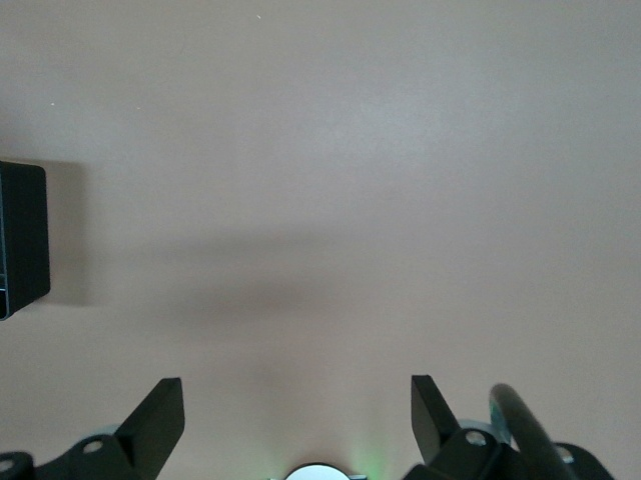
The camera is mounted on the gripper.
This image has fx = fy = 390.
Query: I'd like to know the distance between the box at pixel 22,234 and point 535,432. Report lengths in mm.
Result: 702 mm
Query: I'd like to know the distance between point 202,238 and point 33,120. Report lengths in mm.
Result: 331 mm
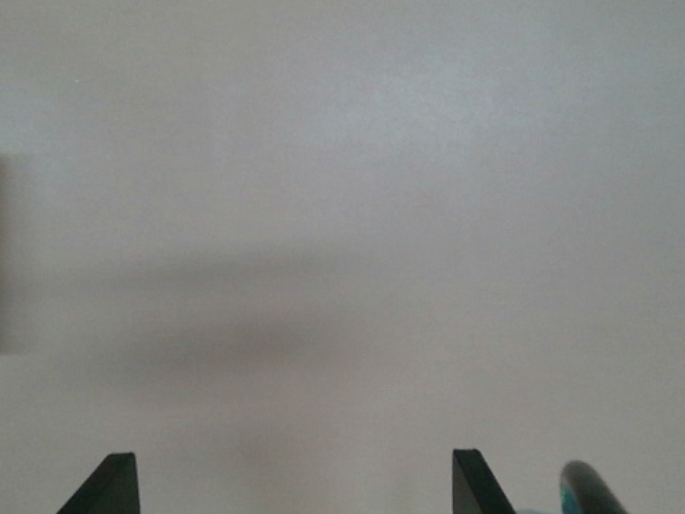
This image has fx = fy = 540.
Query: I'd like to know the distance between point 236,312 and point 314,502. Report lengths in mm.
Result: 277 mm
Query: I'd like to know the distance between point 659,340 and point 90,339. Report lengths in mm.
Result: 711 mm
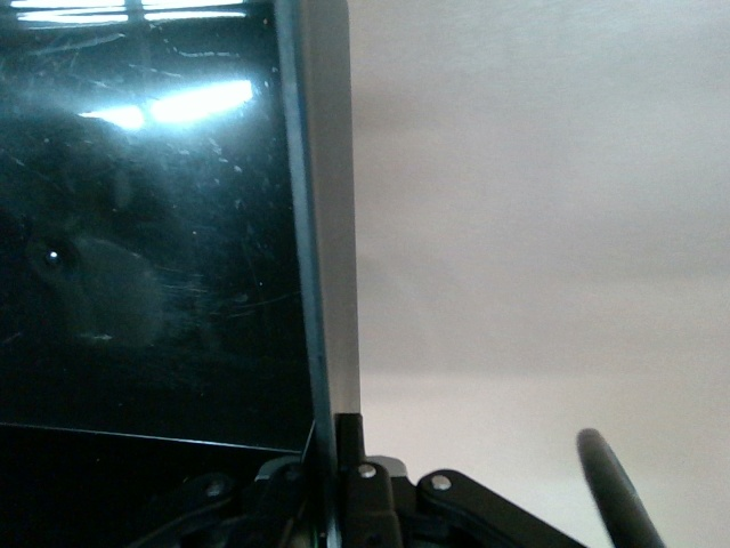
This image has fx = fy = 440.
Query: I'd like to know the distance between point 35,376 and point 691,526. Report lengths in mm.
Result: 538 mm
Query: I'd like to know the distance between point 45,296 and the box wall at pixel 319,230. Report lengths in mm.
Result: 201 mm
